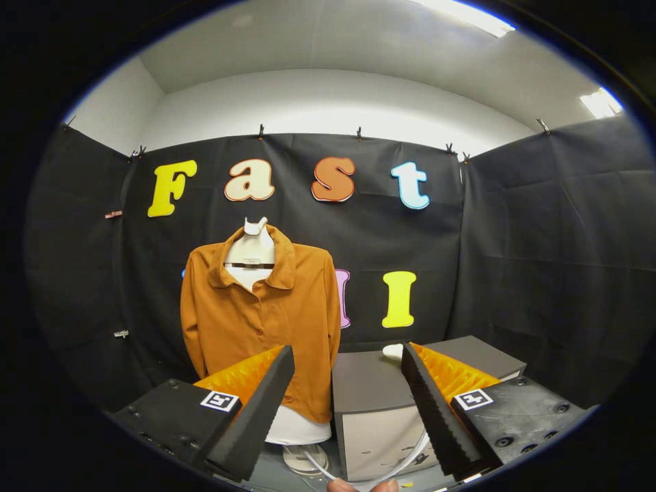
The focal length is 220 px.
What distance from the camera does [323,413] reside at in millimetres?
439

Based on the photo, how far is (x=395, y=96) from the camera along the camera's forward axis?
1.051 meters

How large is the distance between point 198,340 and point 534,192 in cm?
136.1

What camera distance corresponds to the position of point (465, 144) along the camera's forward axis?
104.7cm

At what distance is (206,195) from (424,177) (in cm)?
104.7

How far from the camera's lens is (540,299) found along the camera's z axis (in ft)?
1.836

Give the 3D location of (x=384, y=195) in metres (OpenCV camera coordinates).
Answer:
(0.253, -0.266, 0.978)

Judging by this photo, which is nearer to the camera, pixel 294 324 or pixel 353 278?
pixel 294 324

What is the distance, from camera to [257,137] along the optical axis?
97.0cm

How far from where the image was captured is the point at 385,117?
40.65 inches

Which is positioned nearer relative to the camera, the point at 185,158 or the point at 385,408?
the point at 385,408

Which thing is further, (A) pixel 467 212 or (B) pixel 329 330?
(A) pixel 467 212

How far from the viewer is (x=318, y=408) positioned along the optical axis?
0.444 meters

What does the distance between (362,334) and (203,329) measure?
703 mm

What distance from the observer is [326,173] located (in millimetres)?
969

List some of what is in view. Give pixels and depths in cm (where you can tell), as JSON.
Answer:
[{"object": "orange button-up shirt", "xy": [260, 318], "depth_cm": 50.2}, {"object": "white mannequin torso", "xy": [253, 253], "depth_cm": 53.5}, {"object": "grey box", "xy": [375, 417], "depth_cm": 31.9}, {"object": "white cord", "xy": [411, 457]}]

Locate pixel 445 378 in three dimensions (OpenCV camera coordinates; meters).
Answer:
(0.058, 0.078, 0.082)

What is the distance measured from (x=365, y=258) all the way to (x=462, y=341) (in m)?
0.559
